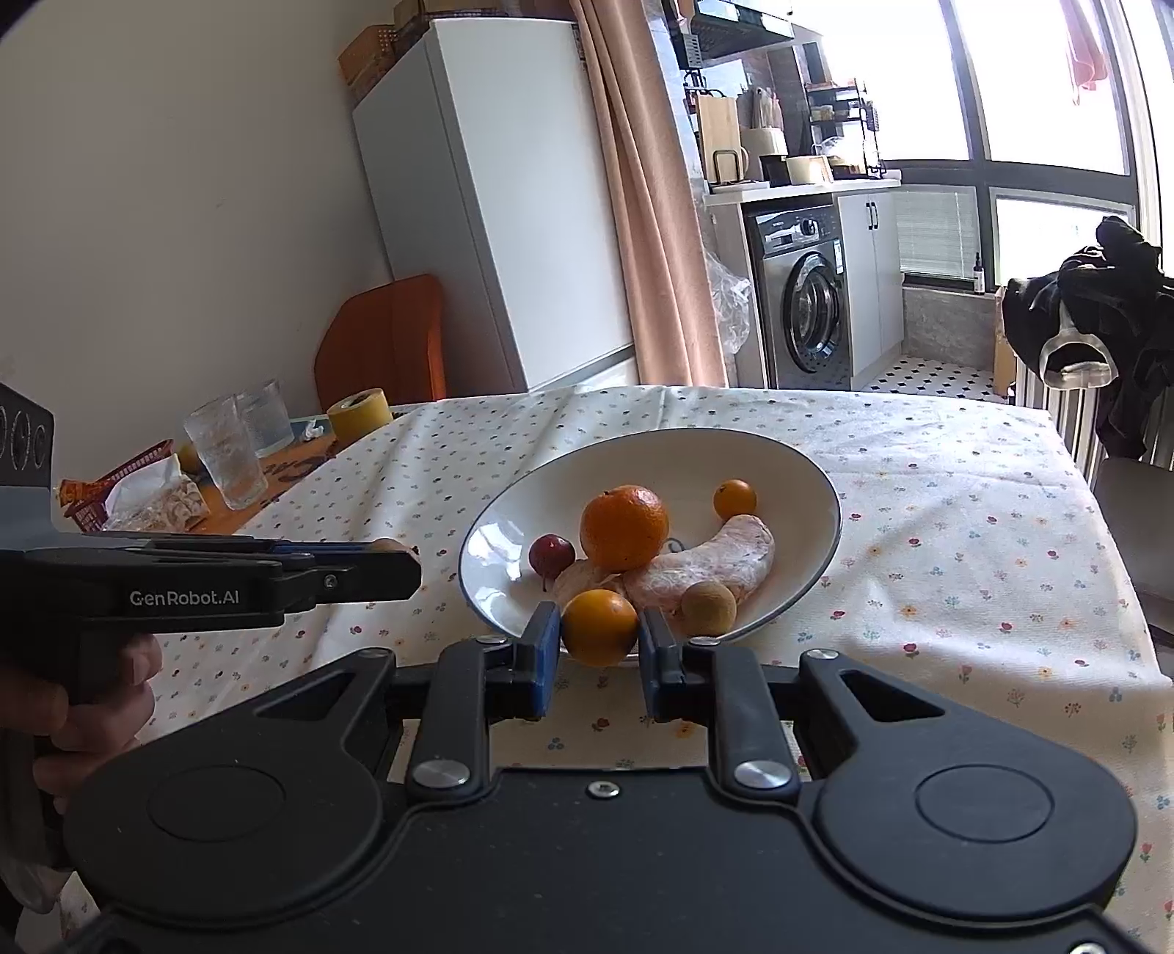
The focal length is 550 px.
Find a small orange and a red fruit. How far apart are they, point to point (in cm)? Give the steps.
Small orange: pixel (599, 627), depth: about 12.3 cm
Red fruit: pixel (551, 555), depth: about 30.2 cm
Gap across the image: about 2.8 cm
Depth gap = 30.2 - 12.3 = 17.9 cm
Total distance = sqrt(gap across the image^2 + depth gap^2) = sqrt(2.8^2 + 17.9^2) = 18.1 cm
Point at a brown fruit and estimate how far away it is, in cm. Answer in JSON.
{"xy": [708, 609], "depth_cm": 21.5}
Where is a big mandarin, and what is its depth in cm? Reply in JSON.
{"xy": [624, 528], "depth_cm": 25.2}
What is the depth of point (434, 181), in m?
1.023
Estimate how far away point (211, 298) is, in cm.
105.3
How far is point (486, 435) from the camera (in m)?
0.549
